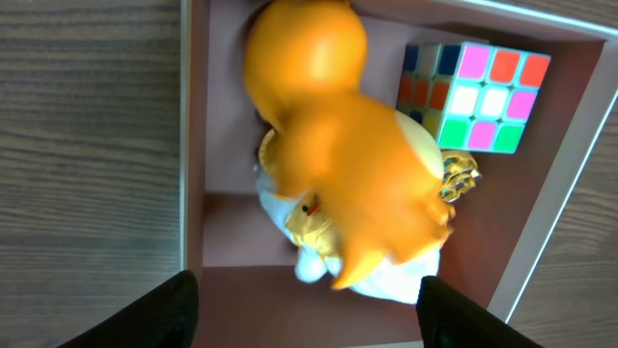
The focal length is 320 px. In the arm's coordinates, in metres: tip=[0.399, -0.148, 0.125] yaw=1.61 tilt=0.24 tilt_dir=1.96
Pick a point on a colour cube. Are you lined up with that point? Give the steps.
Colour cube: at (470, 82)
Spot straight below the gripper: (274, 179)
Offset right in the image ≈ 0.103 m
Offset up in the image ≈ 0.051 m
Image right, in the arm's axes = (cos(yaw), sin(yaw)) = (cos(1.61), sin(1.61)) = (-0.039, 0.999)
Image up, in the arm's axes = (-sin(yaw), cos(yaw)) = (-0.999, -0.039)
Move = offset right × image right + offset up × image up = 0.103 × (-0.039, 0.999) + 0.051 × (-0.999, -0.039) = (-0.055, 0.101) m
Goal = tip + move = (0.399, -0.148) + (-0.055, 0.101) = (0.344, -0.047) m
Length of the move = √((-0.055)² + 0.101²) = 0.115 m
Lined up (within 0.02 m)? 0.115 ≥ 0.02, so no
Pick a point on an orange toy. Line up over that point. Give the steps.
Orange toy: at (359, 158)
Spot straight below the gripper: (274, 179)
Offset right in the image ≈ 0.036 m
Offset up in the image ≈ 0.021 m
Image right, in the arm's axes = (cos(yaw), sin(yaw)) = (cos(1.61), sin(1.61)) = (-0.039, 0.999)
Image up, in the arm's axes = (-sin(yaw), cos(yaw)) = (-0.999, -0.039)
Move = offset right × image right + offset up × image up = 0.036 × (-0.039, 0.999) + 0.021 × (-0.999, -0.039) = (-0.022, 0.035) m
Goal = tip + move = (0.399, -0.148) + (-0.022, 0.035) = (0.377, -0.113) m
Length of the move = √((-0.022)² + 0.035²) = 0.041 m
Lined up already (within 0.02 m)? 0.041 ≥ 0.02, so no
